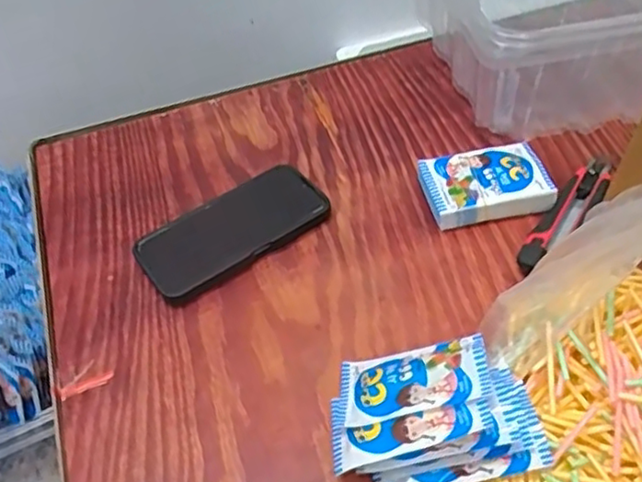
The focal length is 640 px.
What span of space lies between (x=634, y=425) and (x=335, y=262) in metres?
0.262

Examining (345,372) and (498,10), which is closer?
(345,372)

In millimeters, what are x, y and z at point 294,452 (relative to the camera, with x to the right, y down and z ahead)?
(-18, 143, 436)

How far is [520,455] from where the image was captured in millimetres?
397

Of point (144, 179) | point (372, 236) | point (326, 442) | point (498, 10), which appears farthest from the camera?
point (498, 10)

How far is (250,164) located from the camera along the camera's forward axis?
645 millimetres

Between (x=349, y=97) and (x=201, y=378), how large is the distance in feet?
1.191

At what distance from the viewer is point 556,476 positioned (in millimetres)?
392

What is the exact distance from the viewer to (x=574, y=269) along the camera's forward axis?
0.409 meters

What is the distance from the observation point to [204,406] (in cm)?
46.7

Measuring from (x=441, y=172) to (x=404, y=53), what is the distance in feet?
0.764

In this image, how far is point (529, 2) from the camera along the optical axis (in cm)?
82.8

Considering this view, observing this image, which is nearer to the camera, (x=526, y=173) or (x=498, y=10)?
(x=526, y=173)

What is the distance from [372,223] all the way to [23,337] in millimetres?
329

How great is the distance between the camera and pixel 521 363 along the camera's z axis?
17.61 inches

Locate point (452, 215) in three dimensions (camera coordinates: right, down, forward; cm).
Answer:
(11.4, -2.2, 55.2)

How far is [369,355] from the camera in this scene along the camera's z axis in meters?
0.483

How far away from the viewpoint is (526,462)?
395mm

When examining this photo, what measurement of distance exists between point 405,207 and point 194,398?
0.250 meters

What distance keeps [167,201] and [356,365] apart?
0.255 meters

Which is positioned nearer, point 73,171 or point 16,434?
point 16,434

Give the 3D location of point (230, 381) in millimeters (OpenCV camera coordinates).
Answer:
(-67, 104, 476)

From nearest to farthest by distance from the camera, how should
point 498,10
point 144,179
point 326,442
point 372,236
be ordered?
point 326,442, point 372,236, point 144,179, point 498,10
